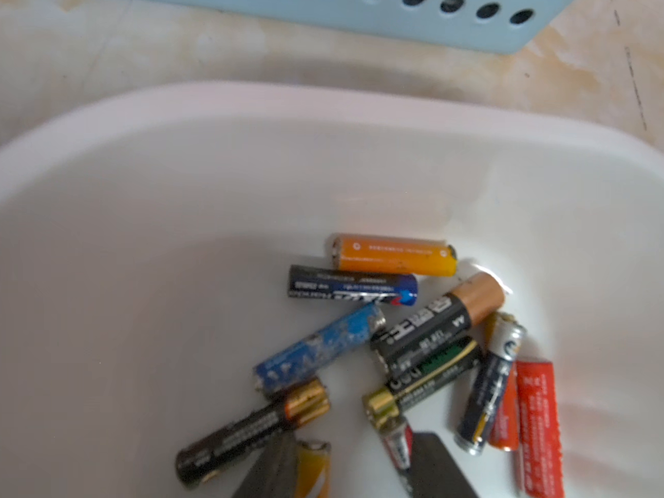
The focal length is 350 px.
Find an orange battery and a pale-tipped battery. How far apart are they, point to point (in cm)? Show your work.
Orange battery: pixel (379, 254), depth ≈ 11.7 cm
Pale-tipped battery: pixel (293, 366), depth ≈ 10.7 cm
Difference in the image plane ≈ 4.2 cm
Depth difference = 11.7 - 10.7 = 1.0 cm
Total distance = √(difference in the image plane² + depth difference²) = √(4.2² + 1.0²) = 4.3 cm
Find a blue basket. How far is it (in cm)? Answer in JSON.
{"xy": [471, 0], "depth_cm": 12.4}
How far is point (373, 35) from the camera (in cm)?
14.3
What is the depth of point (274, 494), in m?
0.074
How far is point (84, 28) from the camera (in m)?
0.115
